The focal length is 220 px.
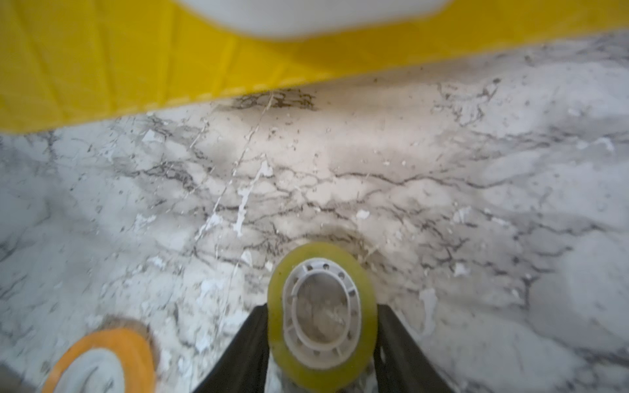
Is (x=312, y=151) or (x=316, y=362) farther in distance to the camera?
(x=312, y=151)

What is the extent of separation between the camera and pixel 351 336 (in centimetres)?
8.6

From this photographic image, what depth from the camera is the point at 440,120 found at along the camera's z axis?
0.13m

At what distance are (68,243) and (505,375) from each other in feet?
0.78

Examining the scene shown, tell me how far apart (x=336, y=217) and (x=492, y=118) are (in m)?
0.10

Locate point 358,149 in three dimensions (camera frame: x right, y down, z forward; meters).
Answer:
(0.025, -0.025, 0.128)

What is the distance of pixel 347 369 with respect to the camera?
0.268ft

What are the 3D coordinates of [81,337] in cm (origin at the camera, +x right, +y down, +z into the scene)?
(-12.5, 7.1, 11.7)

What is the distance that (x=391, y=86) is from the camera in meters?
0.14

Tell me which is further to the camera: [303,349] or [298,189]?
[298,189]

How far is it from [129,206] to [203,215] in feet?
0.17

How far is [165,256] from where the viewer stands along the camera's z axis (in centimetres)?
12.5

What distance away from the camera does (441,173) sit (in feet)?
0.38

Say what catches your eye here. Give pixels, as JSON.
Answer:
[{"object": "yellow-green tape ring", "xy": [323, 377]}]

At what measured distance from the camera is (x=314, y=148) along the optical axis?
0.435ft

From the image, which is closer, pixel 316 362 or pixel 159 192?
pixel 316 362

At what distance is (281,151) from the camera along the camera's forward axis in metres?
0.14

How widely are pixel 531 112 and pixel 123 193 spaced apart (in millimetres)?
248
